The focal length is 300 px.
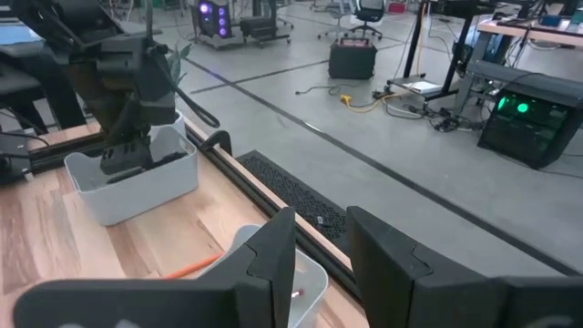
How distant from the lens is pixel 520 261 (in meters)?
1.478

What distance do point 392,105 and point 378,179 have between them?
133.8 centimetres

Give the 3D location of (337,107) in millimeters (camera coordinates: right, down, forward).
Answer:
(451, -575, 2956)

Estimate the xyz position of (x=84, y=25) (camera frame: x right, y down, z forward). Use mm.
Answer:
(-248, -168, 350)

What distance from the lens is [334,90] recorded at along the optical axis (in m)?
3.344

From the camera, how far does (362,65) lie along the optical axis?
3.514 meters

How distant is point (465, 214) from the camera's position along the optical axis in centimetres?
174.8

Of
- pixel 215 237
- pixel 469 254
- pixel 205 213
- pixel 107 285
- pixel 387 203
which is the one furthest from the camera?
pixel 387 203

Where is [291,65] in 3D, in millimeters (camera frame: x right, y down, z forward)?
(-4, -1376, 4055)

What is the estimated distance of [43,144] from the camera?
0.664 meters

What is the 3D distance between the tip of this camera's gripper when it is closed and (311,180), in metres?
1.883

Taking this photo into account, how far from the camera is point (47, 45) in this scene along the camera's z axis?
0.352 meters

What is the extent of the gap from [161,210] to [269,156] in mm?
1698

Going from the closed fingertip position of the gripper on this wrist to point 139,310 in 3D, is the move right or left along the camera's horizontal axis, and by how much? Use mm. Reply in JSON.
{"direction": "left", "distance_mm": 30}

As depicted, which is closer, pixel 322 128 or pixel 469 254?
pixel 469 254

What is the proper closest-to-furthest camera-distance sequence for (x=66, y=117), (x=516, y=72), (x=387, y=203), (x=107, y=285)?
(x=107, y=285)
(x=66, y=117)
(x=387, y=203)
(x=516, y=72)

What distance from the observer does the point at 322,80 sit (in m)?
3.580

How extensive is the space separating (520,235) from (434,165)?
2.318 feet

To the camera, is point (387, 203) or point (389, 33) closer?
point (387, 203)

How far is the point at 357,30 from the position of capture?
552.0 cm

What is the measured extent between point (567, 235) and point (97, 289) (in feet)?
7.409

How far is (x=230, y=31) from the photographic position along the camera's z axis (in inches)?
181.22

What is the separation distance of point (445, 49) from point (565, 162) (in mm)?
2732

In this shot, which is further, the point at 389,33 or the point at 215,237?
the point at 389,33

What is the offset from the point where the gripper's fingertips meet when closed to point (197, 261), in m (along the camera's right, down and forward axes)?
(-0.152, 0.123, 0.329)

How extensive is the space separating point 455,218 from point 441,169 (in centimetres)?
51.2

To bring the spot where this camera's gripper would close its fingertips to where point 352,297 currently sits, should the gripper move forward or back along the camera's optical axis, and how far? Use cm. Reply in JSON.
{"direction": "forward", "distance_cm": 28.7}
